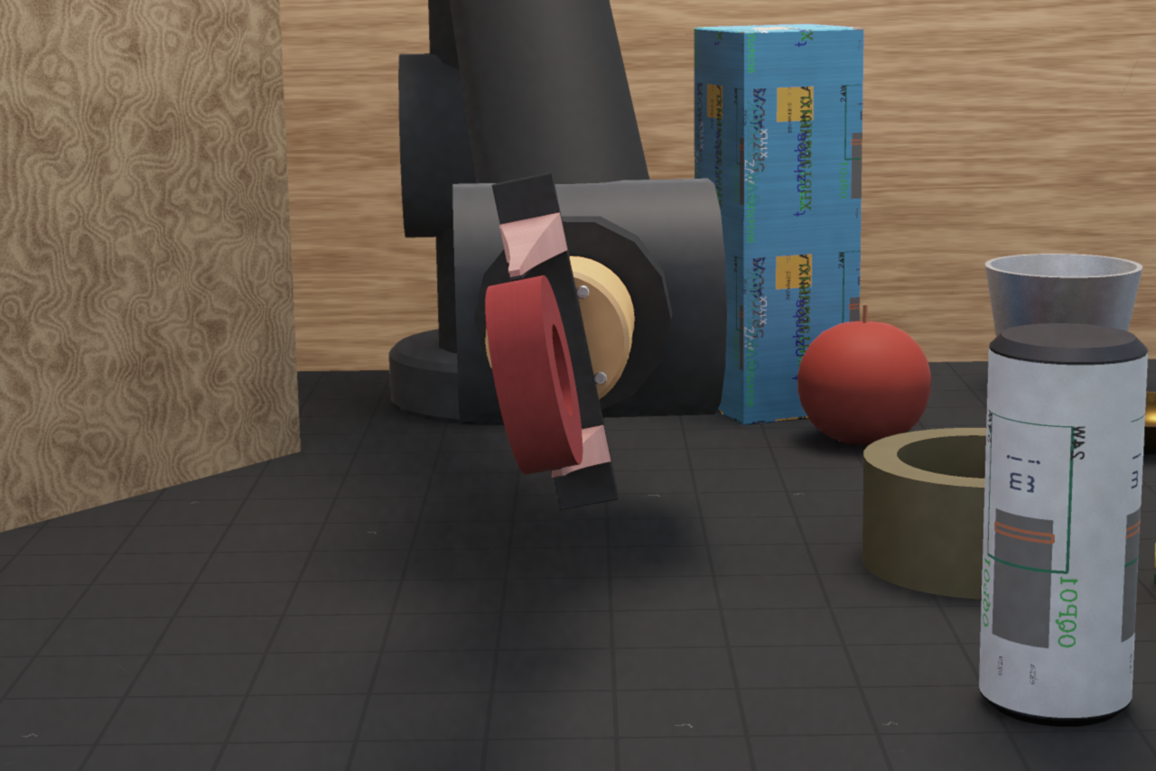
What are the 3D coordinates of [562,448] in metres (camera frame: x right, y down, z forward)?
(-0.005, 0.021, 0.664)

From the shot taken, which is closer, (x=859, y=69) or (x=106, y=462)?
(x=106, y=462)

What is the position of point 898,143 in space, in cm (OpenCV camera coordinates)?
(24.9, -18.8, 155.0)

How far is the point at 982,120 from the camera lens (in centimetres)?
154.6

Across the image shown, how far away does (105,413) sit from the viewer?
986mm

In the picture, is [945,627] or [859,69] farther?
[859,69]

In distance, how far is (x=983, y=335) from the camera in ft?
5.193

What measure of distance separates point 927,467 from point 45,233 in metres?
0.427

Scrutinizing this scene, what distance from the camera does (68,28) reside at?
0.941 metres

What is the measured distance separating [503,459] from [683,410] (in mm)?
188

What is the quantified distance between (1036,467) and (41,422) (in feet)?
1.644

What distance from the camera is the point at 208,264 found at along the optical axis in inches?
40.35

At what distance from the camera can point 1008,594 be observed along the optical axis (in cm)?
68.8

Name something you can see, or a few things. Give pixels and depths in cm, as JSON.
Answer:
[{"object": "can", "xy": [1062, 522], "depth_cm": 67.2}]

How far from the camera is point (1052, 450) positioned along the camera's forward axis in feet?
2.192

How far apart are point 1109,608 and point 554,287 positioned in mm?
235

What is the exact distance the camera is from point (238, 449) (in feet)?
3.467

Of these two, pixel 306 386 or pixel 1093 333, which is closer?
pixel 1093 333
